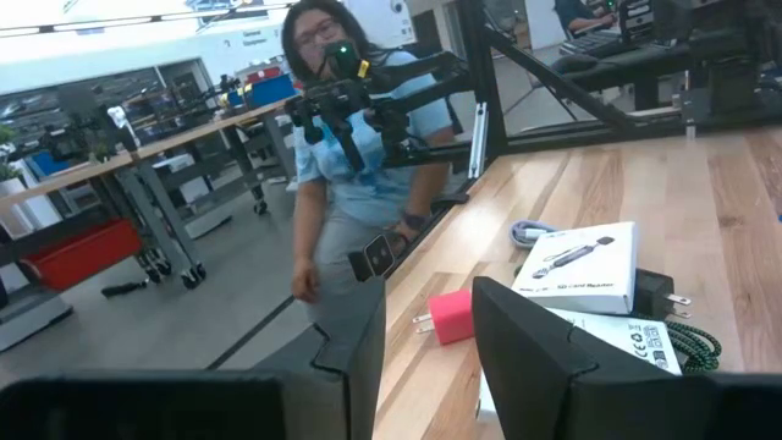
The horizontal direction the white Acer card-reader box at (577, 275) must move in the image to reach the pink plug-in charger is left.
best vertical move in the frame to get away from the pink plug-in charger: up
